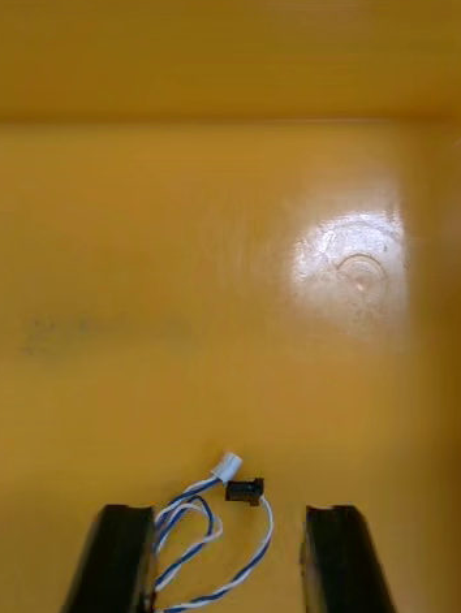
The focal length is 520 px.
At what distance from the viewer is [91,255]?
153mm

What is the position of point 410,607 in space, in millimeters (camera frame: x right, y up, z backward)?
(58, -96, -169)

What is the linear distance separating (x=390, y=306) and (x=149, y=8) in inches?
4.49

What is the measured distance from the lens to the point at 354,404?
167mm

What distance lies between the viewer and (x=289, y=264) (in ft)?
0.54

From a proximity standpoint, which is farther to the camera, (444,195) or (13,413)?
(444,195)

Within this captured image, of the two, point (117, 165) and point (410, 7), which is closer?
point (410, 7)

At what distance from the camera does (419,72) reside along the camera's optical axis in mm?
144

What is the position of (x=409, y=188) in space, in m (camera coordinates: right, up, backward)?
(0.061, 0.040, -0.172)

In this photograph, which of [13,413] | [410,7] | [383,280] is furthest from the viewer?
[383,280]

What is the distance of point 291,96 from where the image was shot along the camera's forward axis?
0.15 metres

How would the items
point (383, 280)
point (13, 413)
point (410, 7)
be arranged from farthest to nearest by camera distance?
point (383, 280), point (13, 413), point (410, 7)

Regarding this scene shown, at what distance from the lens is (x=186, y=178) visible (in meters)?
0.16

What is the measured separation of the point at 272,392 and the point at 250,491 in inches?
1.18

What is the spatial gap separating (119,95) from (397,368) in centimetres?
12.1

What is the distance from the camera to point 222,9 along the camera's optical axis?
0.11 meters

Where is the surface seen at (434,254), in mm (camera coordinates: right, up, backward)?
(69, 18, -173)

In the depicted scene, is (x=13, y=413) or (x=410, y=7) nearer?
(x=410, y=7)

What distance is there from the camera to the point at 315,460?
0.539 feet

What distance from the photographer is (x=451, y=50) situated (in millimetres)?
134

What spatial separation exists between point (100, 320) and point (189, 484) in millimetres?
56

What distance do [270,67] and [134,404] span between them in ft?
0.34

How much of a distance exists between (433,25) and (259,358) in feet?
0.34
